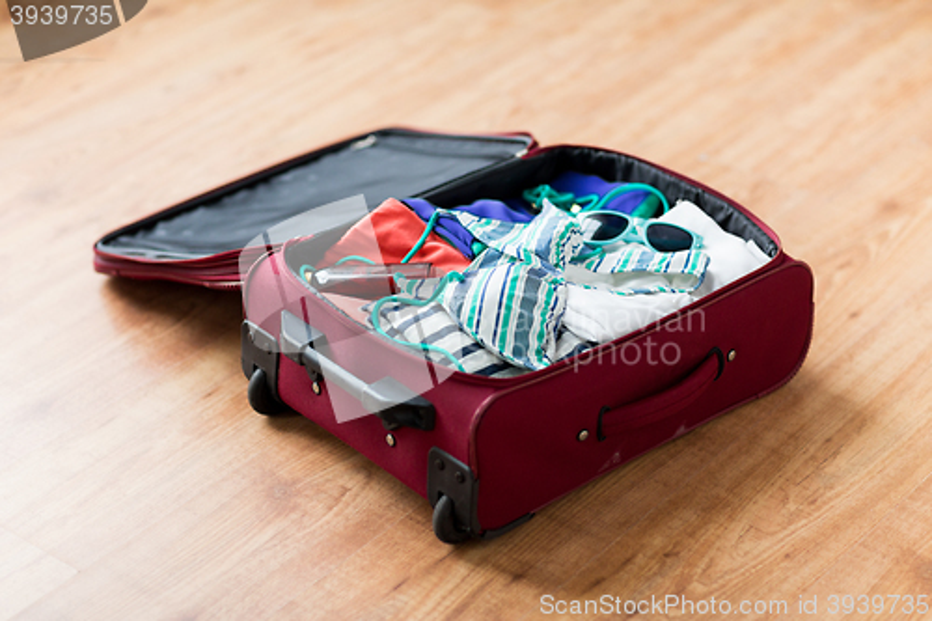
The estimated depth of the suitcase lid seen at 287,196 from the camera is 211 centimetres.
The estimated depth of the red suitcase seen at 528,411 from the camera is 158 centimetres.
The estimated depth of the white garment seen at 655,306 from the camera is 172 centimetres.
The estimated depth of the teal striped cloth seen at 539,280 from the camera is 173 centimetres.
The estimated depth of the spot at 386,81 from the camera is 282 centimetres.
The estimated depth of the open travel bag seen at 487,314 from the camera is 169 centimetres.
